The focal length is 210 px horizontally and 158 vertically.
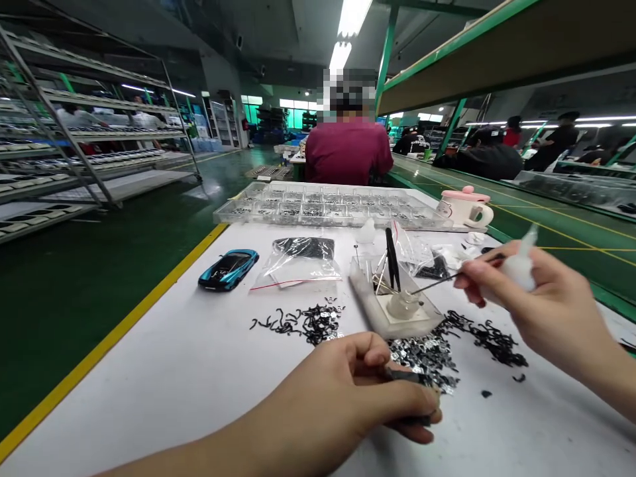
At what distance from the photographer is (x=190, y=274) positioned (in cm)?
30.5

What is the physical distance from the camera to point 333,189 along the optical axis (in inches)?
26.99

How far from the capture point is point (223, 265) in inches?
11.60

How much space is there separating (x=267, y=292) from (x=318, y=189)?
0.51 m

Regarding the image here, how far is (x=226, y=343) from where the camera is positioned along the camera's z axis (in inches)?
8.35

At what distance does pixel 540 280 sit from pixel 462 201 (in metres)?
0.41

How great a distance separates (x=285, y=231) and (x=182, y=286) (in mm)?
214

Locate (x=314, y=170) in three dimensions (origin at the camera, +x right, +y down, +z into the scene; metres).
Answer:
(-0.013, -0.475, 1.109)

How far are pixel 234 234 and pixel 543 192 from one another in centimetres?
147.6

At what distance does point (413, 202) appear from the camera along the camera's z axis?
0.61 meters

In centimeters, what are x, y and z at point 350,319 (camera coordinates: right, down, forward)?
(3.8, 12.3, 23.9)

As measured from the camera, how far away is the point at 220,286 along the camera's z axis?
10.54 inches

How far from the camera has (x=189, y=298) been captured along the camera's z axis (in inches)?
10.52

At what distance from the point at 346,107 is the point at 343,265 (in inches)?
55.88

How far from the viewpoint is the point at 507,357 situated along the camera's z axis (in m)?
0.20

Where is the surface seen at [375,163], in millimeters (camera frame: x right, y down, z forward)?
(330, -559, 1167)

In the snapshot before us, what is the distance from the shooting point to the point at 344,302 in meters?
0.26
